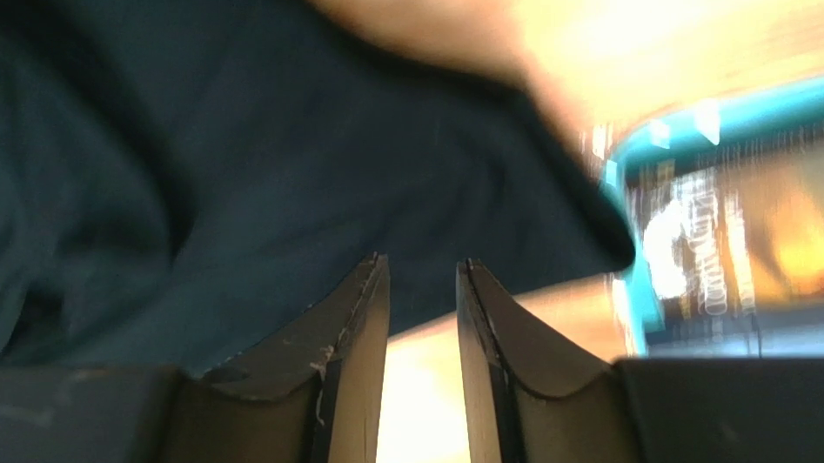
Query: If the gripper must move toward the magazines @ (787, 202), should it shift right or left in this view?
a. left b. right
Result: b
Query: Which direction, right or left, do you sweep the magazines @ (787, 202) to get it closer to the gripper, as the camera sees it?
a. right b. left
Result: b
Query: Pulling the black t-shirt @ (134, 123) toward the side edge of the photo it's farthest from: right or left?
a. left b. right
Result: b
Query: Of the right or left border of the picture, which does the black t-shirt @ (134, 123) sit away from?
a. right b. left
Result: a
